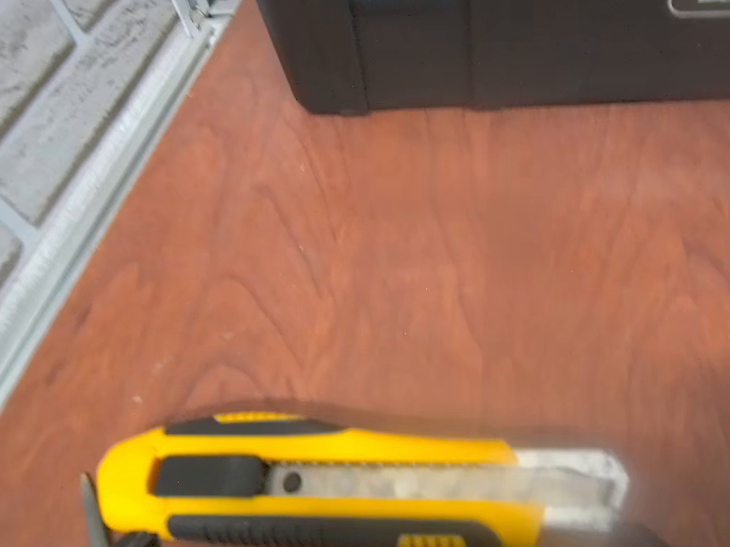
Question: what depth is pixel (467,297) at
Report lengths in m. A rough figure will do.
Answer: 0.19 m.

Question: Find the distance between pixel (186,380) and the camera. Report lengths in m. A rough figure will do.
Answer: 0.19 m.

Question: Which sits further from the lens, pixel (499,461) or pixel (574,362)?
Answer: Pixel (574,362).

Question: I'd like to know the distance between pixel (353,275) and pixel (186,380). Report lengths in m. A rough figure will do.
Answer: 0.08 m.

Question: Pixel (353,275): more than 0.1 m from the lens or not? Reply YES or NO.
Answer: YES.

